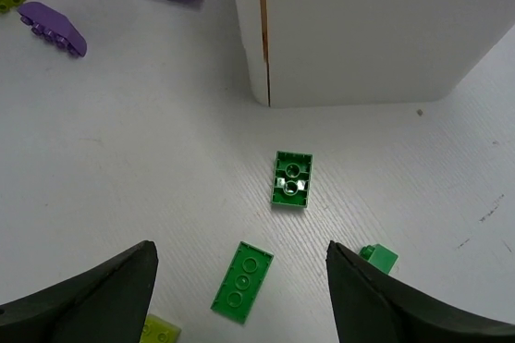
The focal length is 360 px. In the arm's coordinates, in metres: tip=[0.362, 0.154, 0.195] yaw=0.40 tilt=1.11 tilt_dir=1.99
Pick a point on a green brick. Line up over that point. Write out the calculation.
Green brick: pixel (249, 267)
Spot straight below the gripper: (256, 273)
Gap right in the image ≈ -0.006 m
Gap up in the image ≈ 0.005 m
Image right, in the arm's axes = (cos(yaw), sin(yaw)) = (cos(0.40), sin(0.40)) = (0.921, 0.389)
Image up, in the arm's axes = (-sin(yaw), cos(yaw)) = (-0.389, 0.921)
Move = gap right × image right + gap up × image up = -0.006 × (0.921, 0.389) + 0.005 × (-0.389, 0.921) = (-0.007, 0.002) m
Goal = tip + move = (0.362, 0.154) + (-0.007, 0.002) = (0.355, 0.156) m
Length of the move = √((-0.007)² + 0.002²) = 0.007 m
Lined up already (within 0.02 m)? 0.007 < 0.02, so yes
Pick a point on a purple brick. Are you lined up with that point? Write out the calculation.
Purple brick: pixel (49, 24)
Spot straight below the gripper: (256, 273)
Gap right in the image ≈ -0.201 m
Gap up in the image ≈ 0.233 m
Image right, in the arm's axes = (cos(yaw), sin(yaw)) = (cos(0.40), sin(0.40)) = (0.921, 0.389)
Image up, in the arm's axes = (-sin(yaw), cos(yaw)) = (-0.389, 0.921)
Move = gap right × image right + gap up × image up = -0.201 × (0.921, 0.389) + 0.233 × (-0.389, 0.921) = (-0.276, 0.136) m
Goal = tip + move = (0.362, 0.154) + (-0.276, 0.136) = (0.086, 0.290) m
Length of the move = √((-0.276)² + 0.136²) = 0.308 m
Lined up (within 0.02 m)? 0.308 ≥ 0.02, so no
